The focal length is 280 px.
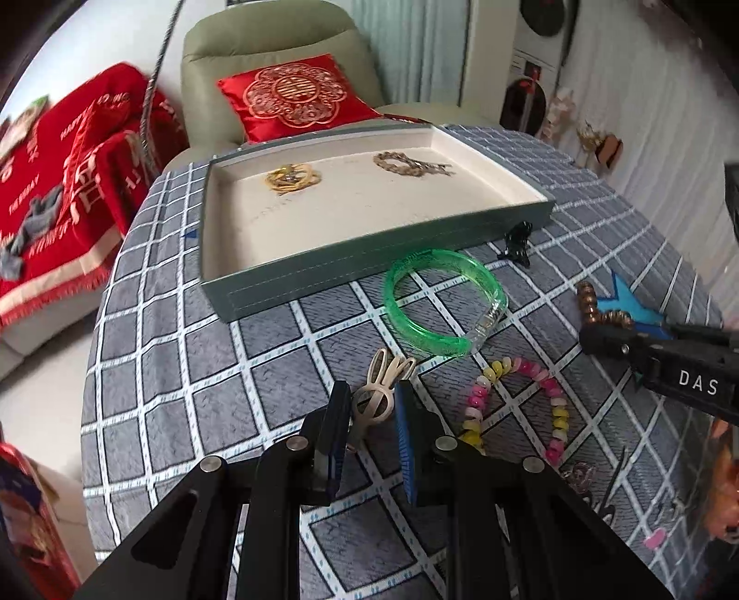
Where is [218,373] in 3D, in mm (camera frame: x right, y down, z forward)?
(-85, 32, 138)

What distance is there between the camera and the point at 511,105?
1.135 meters

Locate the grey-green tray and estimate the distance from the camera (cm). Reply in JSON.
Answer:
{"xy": [369, 258], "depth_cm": 16.8}

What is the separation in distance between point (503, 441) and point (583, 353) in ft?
0.292

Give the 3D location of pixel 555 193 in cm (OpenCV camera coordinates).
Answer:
(24.3, -16.3, 29.6)

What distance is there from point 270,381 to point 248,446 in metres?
0.036

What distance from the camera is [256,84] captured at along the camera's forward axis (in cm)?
59.2

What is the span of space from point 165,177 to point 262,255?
302mm

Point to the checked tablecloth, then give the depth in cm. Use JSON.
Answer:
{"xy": [184, 369], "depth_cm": 13.8}

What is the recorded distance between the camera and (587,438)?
0.116m

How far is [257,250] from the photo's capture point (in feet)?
0.628

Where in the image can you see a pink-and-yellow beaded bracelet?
(517,406)

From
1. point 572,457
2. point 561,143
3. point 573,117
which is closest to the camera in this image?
point 572,457

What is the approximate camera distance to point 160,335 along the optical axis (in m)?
0.150

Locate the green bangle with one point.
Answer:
(445, 303)

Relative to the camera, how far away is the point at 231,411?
126mm

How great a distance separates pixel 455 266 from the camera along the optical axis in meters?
0.185

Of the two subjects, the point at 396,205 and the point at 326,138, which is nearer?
the point at 396,205

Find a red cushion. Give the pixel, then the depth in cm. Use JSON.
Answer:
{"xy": [295, 94], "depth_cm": 62.4}

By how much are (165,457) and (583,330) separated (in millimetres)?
252

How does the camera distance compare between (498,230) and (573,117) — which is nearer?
(498,230)

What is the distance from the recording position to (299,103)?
0.629m

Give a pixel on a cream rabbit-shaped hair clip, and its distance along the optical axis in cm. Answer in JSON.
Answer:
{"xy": [380, 393], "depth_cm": 13.0}
